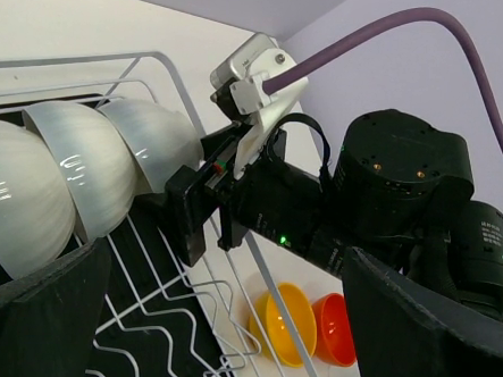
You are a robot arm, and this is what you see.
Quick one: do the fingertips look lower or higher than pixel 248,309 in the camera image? higher
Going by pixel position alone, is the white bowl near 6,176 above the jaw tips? yes
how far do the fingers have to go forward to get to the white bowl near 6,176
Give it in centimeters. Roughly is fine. 10
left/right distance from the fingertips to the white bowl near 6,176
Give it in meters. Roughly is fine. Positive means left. 0.14
